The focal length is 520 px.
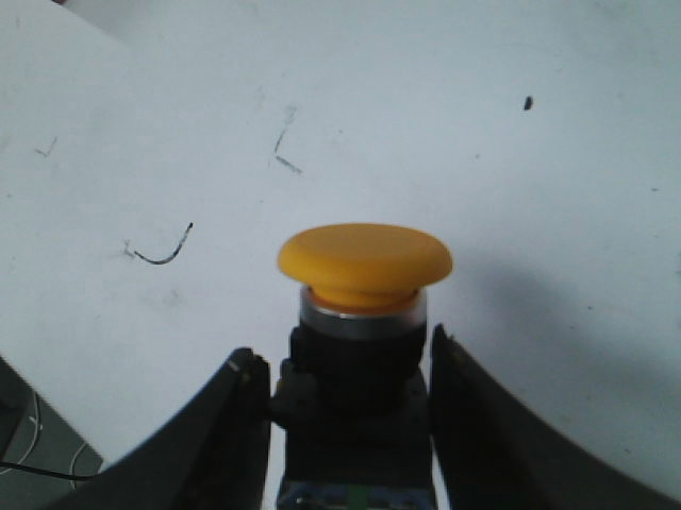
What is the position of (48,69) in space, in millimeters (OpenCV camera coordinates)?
(-172, -103, 315)

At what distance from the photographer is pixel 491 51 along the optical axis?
23.0cm

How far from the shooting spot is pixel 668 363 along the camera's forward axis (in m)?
0.207

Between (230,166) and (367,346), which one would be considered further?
(230,166)

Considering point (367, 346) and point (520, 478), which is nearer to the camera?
point (520, 478)

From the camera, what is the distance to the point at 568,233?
0.219 meters

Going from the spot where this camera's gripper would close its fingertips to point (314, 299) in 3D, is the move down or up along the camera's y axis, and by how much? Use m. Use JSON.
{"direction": "up", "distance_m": 0.020}

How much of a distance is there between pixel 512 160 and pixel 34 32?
0.951 feet

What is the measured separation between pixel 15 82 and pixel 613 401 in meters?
0.366

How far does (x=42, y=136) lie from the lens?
1.036ft

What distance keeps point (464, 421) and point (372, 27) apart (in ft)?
0.679

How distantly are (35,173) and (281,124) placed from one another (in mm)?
163

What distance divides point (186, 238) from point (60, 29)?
0.153 metres

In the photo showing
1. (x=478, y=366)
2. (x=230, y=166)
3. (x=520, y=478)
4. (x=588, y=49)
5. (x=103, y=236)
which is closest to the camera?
(x=520, y=478)

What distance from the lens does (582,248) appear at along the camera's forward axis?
218 mm

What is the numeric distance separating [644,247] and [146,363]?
0.813ft

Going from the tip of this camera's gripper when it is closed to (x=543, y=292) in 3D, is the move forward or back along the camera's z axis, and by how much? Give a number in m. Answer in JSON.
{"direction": "forward", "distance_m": 0.106}

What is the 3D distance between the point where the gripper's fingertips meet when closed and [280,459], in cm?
16.1

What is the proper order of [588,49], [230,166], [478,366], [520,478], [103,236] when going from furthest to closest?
1. [103,236]
2. [230,166]
3. [588,49]
4. [478,366]
5. [520,478]

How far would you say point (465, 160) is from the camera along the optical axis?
23.3cm

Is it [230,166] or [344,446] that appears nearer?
[344,446]

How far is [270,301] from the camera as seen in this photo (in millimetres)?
263

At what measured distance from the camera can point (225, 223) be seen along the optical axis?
27.3 cm

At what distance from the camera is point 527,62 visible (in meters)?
0.225

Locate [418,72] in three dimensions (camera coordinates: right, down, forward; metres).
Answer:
(0.037, -0.078, 0.241)

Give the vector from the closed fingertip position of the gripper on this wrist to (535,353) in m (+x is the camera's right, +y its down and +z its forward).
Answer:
(0.081, 0.015, 0.107)

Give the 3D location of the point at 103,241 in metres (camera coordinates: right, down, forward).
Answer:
(-0.132, -0.001, 0.299)
